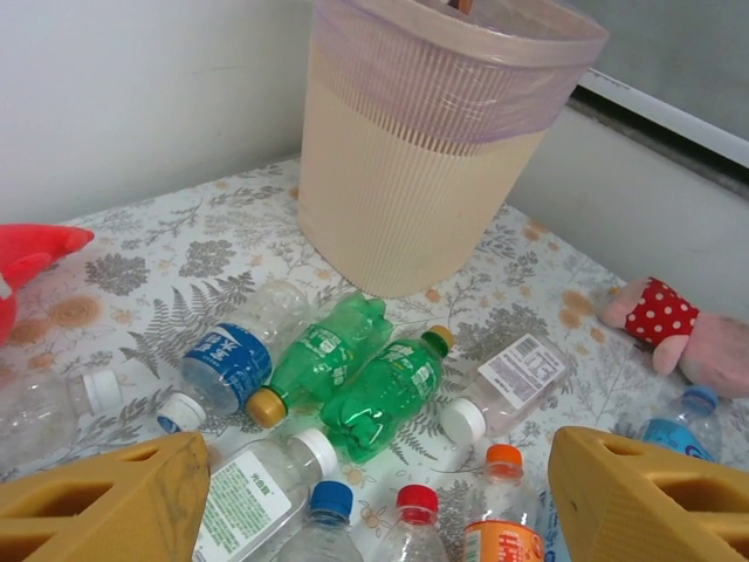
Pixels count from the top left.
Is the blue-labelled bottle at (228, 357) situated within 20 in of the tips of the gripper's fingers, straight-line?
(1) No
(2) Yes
2
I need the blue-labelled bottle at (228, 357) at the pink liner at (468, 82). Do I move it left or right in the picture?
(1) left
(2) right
2
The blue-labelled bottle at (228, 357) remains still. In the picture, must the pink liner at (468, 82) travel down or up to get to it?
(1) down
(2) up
1
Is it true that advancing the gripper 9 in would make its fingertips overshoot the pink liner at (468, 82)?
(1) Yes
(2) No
2
